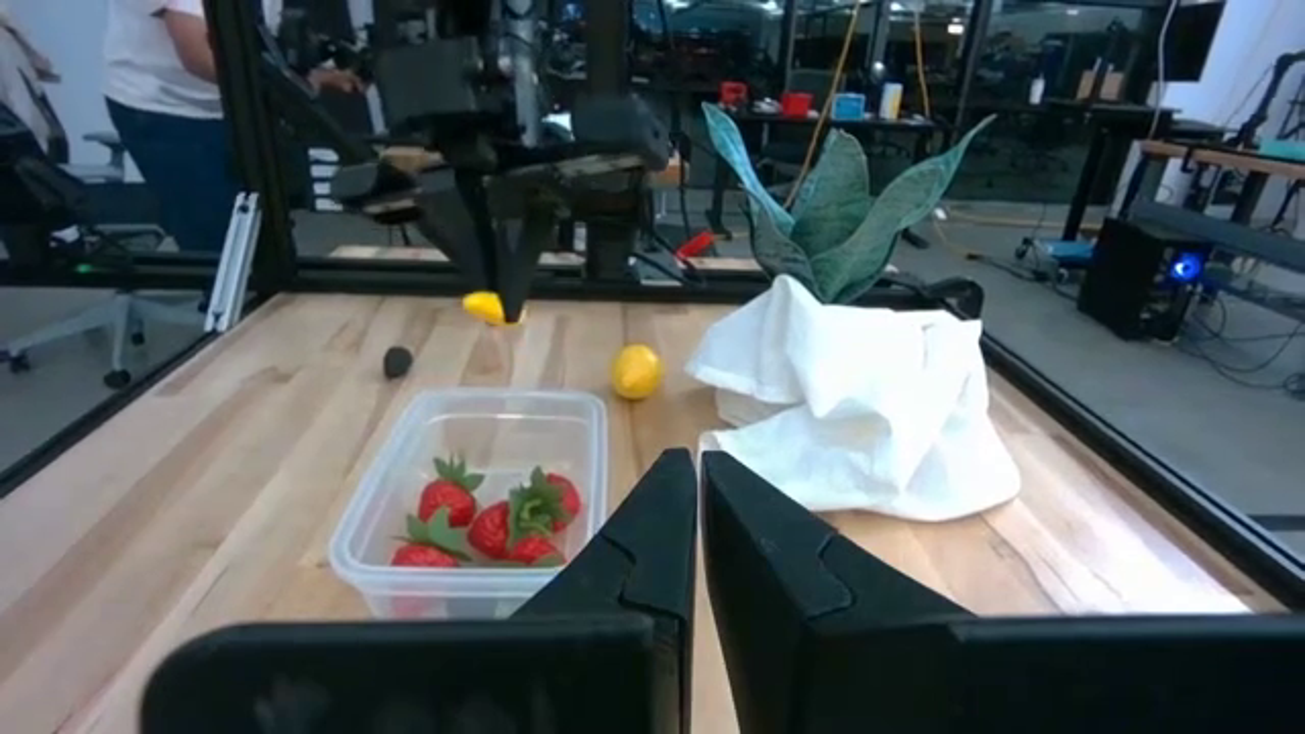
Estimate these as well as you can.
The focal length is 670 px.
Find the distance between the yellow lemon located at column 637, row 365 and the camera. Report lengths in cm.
51
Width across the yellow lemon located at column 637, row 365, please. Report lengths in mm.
40
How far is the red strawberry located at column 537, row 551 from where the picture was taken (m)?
0.33
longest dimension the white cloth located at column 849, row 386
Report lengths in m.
0.21
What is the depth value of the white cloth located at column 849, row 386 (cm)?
42
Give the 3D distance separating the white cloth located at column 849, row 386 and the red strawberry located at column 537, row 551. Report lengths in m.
0.21
